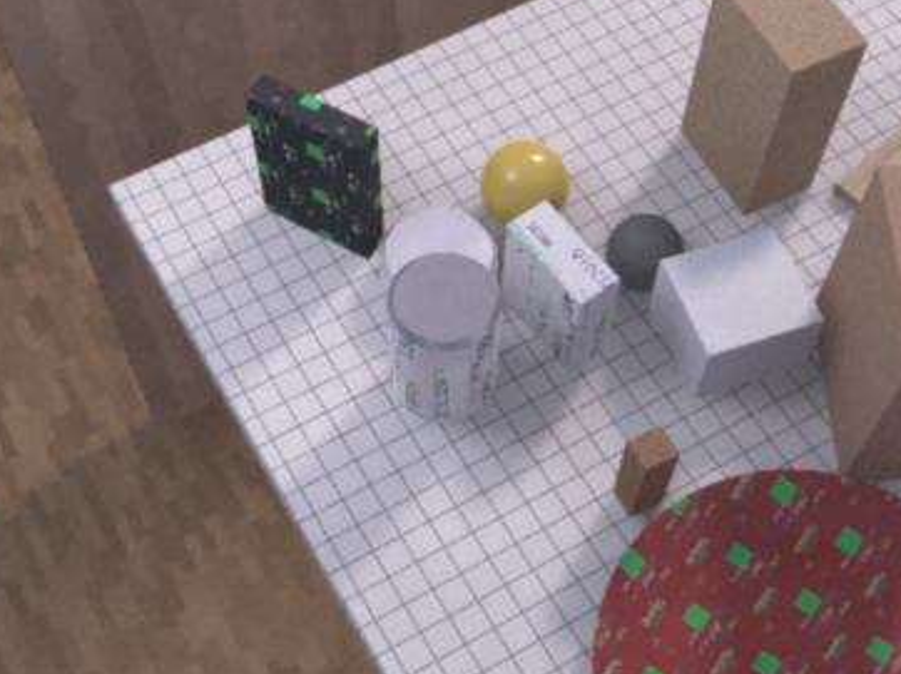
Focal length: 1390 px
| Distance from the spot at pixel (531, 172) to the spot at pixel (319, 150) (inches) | 6.1 inches |
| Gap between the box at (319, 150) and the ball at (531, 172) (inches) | 2.9 inches |
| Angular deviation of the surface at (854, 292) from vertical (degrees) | 0° |
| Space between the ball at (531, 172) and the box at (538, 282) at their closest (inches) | 1.0 inches |
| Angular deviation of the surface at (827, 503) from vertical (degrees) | 66° |
